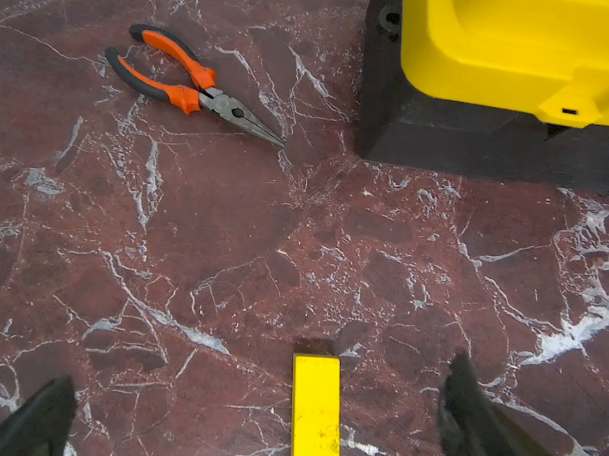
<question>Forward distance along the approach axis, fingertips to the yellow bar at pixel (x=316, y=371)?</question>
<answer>107mm</answer>
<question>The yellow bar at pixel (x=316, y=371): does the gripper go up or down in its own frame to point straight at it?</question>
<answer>down</answer>
